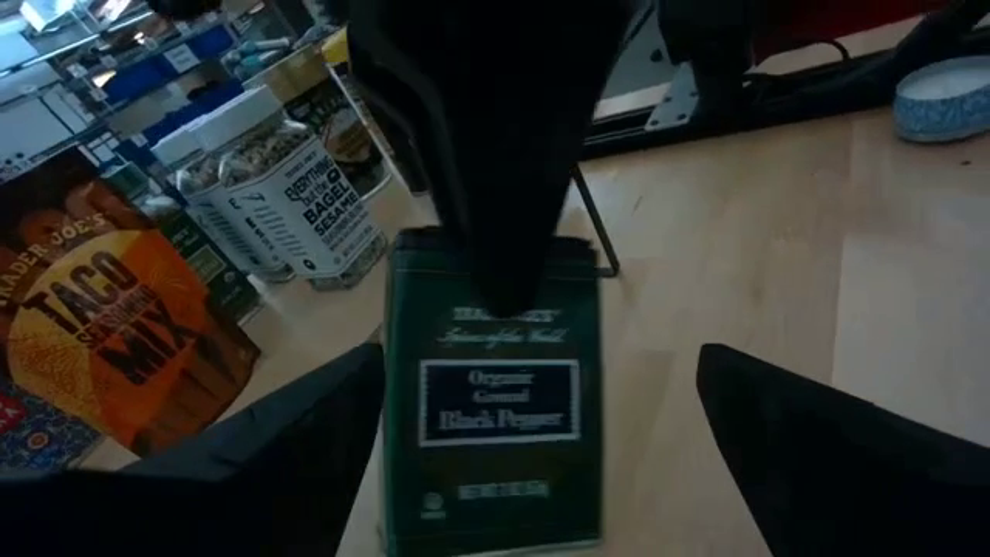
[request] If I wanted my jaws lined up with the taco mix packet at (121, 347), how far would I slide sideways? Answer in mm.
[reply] Left by 171 millimeters
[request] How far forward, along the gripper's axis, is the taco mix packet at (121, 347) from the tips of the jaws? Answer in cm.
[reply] 9.2 centimeters
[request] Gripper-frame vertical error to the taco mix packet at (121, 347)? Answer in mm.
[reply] Down by 43 millimeters
